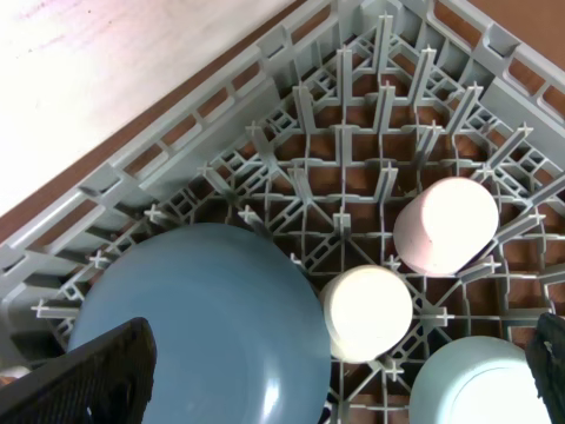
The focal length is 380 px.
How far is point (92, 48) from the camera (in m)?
0.335
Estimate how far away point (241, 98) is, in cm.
36.7
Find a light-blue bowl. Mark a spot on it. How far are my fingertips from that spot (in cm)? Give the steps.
Where the fingertips would meet: pixel (334, 350), depth ≈ 9.5 cm
Light-blue bowl: pixel (206, 280), depth ≈ 25.0 cm
Ahead = object depth − fingertip depth = 25.0 − 9.5 = 15.5 cm
Right of the fingertips ≈ -8.4 cm
Down from the fingertips ≈ 1.1 cm
Distance = √(ahead² + right² + down²) = √(15.5² + (-8.4)² + 1.1²) = 17.7 cm
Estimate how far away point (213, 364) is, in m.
0.242
